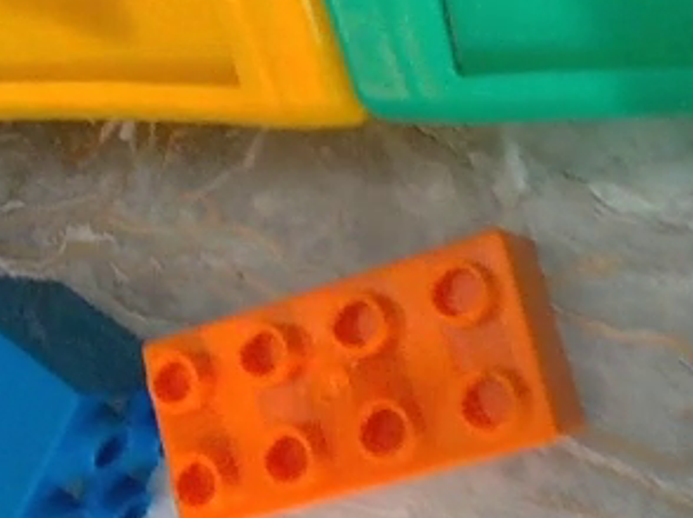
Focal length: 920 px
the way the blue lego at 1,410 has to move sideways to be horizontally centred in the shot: right.
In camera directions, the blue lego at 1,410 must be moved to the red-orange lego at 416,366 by 2.5 inches right, 0.3 inches up and 0.2 inches back.
